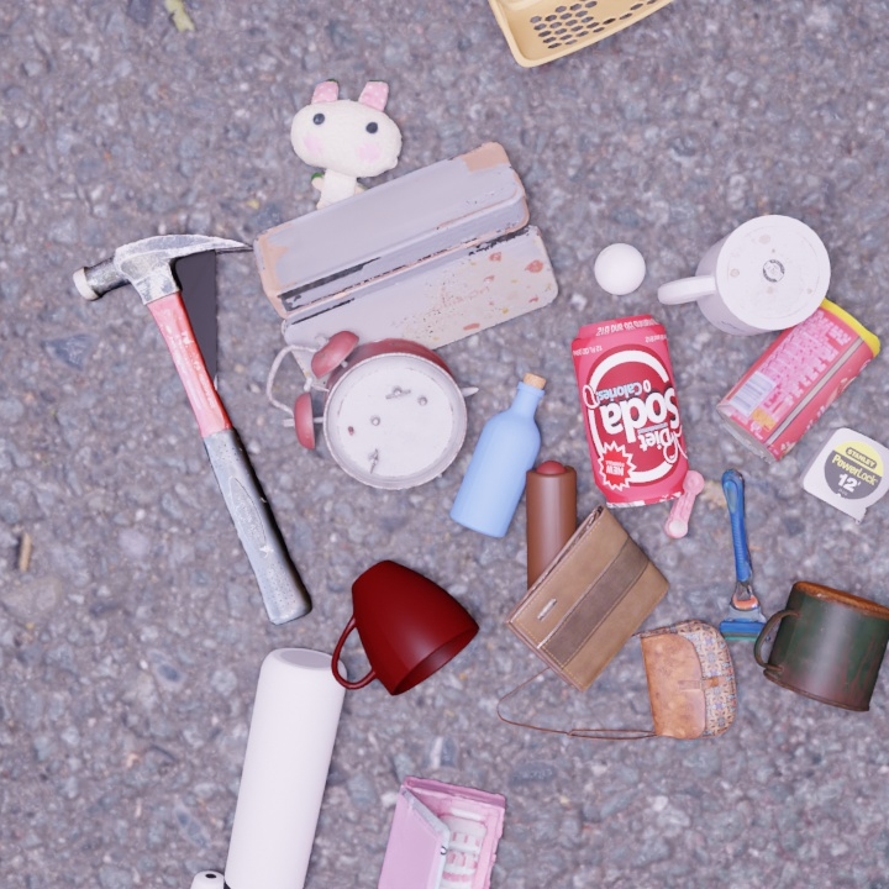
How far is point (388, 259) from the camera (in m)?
0.854
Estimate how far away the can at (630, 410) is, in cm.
88.9
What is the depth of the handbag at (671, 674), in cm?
92.2
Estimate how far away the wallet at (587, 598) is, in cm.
89.2
